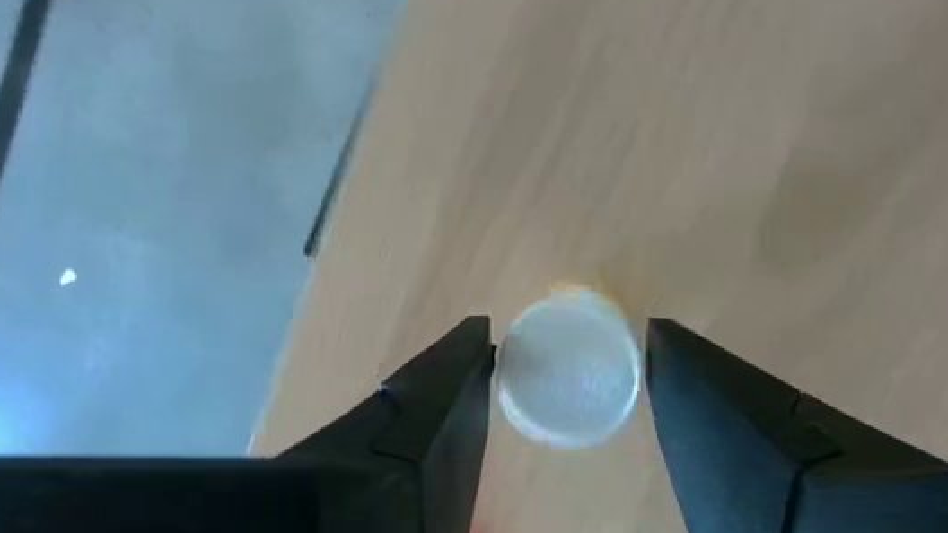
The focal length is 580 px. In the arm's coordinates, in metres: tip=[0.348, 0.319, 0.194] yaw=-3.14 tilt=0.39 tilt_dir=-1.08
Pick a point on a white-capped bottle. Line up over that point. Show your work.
White-capped bottle: pixel (566, 374)
Where the gripper would land: (580, 346)
Gap right in the image ≈ -0.001 m
Gap up in the image ≈ -0.002 m
Image right, in the arm's axes = (cos(yaw), sin(yaw)) = (cos(-3.14), sin(-3.14)) = (-1.000, -0.002)
Image up, in the arm's axes = (-sin(yaw), cos(yaw)) = (0.002, -1.000)
Move = gap right × image right + gap up × image up = -0.001 × (-1.000, -0.002) + (-0.002) × (0.002, -1.000) = (0.001, 0.002) m
New position = tip + move = (0.348, 0.319) + (0.001, 0.002) = (0.349, 0.321) m
Distance to move = √(0.001² + 0.002²) = 0.002 m
Lined up before the move (within 0.02 m)? 0.002 < 0.02, so yes
